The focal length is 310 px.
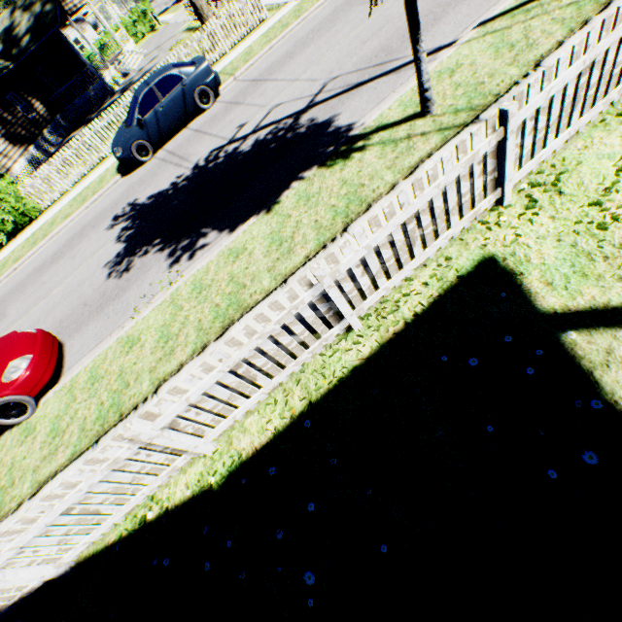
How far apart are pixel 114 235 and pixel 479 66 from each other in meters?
10.1

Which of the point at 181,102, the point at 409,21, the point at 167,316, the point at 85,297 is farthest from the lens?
the point at 181,102

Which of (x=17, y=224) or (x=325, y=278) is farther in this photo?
(x=17, y=224)

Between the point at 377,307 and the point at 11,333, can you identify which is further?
the point at 11,333

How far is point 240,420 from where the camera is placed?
13.6 ft

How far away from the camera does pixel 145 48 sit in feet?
102

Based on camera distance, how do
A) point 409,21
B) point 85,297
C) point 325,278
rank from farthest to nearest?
point 85,297
point 409,21
point 325,278

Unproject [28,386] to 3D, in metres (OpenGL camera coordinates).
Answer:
(-5.46, -1.46, -6.02)

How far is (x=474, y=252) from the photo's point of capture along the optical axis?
154 inches

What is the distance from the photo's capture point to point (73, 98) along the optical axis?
26.9m

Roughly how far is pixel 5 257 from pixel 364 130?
16292mm

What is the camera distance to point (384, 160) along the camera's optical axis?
5.44 metres

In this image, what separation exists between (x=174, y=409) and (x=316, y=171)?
5054 mm

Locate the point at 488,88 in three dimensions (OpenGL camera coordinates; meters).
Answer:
(2.96, 3.70, -5.18)

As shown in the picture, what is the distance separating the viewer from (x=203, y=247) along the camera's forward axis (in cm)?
688

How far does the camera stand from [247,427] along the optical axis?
4.08 metres

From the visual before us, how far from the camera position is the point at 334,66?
8.62 meters

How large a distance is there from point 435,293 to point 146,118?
12213 mm

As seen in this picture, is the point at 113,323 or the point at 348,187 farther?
the point at 113,323

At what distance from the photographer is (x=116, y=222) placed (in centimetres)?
1004

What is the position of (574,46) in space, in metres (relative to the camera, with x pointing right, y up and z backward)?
(2.64, 2.65, -3.11)

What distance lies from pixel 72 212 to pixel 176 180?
6.19m

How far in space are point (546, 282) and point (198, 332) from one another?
4.91 m
